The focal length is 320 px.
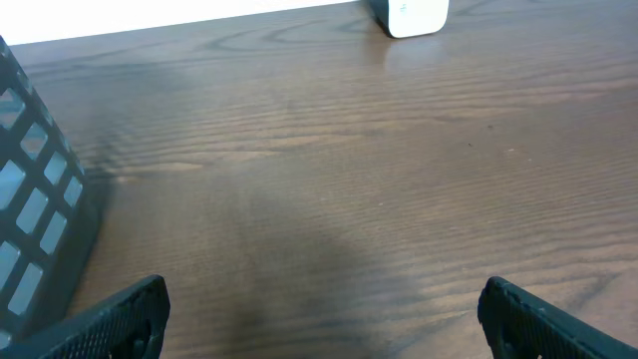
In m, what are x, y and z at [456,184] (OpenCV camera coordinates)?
(0.117, 0.004, 0.281)

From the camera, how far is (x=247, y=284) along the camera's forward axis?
224 millimetres

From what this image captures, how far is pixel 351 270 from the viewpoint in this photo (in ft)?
0.753

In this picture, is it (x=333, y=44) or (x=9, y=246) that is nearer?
(x=9, y=246)

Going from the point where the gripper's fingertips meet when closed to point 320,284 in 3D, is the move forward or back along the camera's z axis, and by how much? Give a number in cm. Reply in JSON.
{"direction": "forward", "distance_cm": 12.8}

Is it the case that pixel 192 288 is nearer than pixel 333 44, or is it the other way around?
pixel 192 288

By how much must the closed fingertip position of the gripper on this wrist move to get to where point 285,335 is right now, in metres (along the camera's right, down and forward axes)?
(-0.021, 0.063, 0.106)

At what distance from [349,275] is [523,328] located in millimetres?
157

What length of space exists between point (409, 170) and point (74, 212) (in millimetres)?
261

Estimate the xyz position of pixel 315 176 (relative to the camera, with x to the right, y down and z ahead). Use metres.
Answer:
(-0.005, -0.004, 0.290)

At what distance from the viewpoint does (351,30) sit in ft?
1.594

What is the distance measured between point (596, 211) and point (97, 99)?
51.4cm

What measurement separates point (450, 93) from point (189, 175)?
296 mm

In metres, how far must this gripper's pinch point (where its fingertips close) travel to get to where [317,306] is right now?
0.128

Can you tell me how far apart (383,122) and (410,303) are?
19.0 centimetres

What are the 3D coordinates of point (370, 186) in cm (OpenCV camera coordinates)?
(4.3, 0.6, 28.1)

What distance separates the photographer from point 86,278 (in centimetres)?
22.6

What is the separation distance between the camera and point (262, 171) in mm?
295

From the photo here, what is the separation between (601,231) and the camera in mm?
246

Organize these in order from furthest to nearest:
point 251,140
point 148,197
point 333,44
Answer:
1. point 333,44
2. point 251,140
3. point 148,197

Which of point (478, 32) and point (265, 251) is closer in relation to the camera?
point (265, 251)

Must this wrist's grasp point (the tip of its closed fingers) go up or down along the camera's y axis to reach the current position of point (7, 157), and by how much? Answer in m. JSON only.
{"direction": "up", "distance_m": 0.046}

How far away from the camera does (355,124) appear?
337 mm

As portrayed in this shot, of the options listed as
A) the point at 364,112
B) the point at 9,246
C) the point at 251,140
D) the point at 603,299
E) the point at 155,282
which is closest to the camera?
the point at 155,282

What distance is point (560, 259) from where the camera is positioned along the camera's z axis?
232 millimetres

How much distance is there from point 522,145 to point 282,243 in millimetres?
249

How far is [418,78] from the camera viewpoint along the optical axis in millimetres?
395
